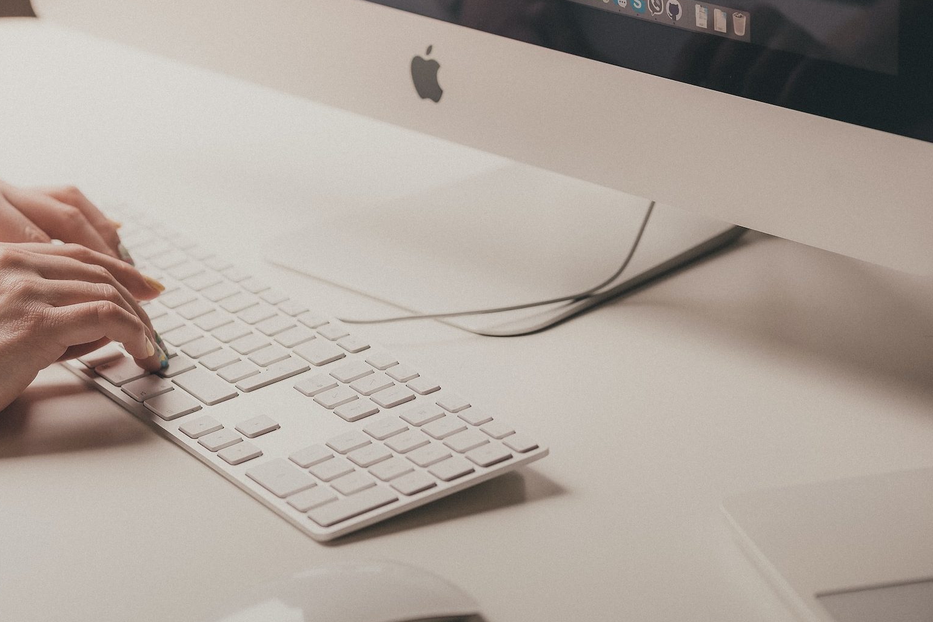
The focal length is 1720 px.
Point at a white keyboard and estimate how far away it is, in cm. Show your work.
Location: (294, 399)
Opposite edges: (113, 210), (468, 486)
Size in pixels = √((468 - 113)² + (486 - 210)²) = 450 px
Physical size ≈ 21.4 cm
Distance from the camera = focal length · physical size / size in pixels = 1720 · 21.4 / 450 = 81.8 cm
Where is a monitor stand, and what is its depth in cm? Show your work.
Location: (500, 248)
Opposite edges: (266, 255), (741, 231)
Size in pixels = √((741 - 266)² + (255 - 231)²) = 476 px
Physical size ≈ 27.4 cm
Distance from the camera = focal length · physical size / size in pixels = 1720 · 27.4 / 476 = 99.0 cm
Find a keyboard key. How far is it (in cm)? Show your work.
Location: (352, 505)
Opposite edges: (310, 518), (394, 493)
Size in pixels = √((394 - 310)² + (518 - 493)²) = 88 px
Physical size ≈ 3.8 cm
Distance from the camera = focal length · physical size / size in pixels = 1720 · 3.8 / 88 = 74.3 cm
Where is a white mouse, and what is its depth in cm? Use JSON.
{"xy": [325, 615], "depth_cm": 67.7}
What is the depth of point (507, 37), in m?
0.916
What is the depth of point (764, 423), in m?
0.815
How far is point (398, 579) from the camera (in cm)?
69.3
